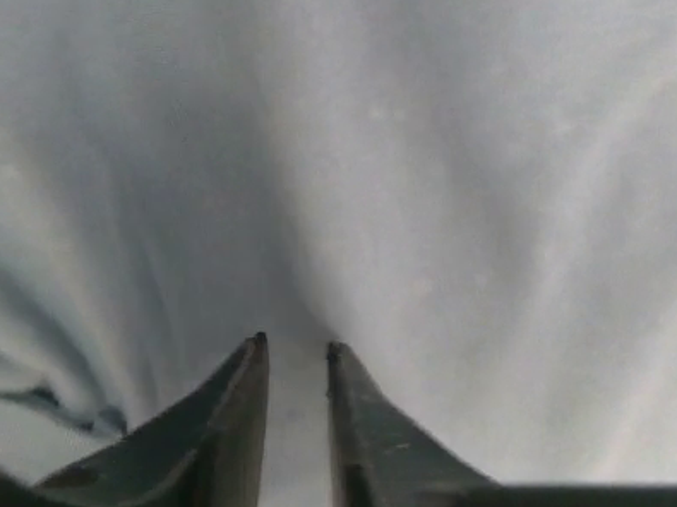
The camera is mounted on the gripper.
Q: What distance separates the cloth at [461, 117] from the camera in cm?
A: 14.9 centimeters
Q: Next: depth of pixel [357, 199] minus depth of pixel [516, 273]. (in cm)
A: -2.3 centimeters
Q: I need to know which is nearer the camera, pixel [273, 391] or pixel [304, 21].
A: pixel [304, 21]
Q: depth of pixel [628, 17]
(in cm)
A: 15.1 centimeters
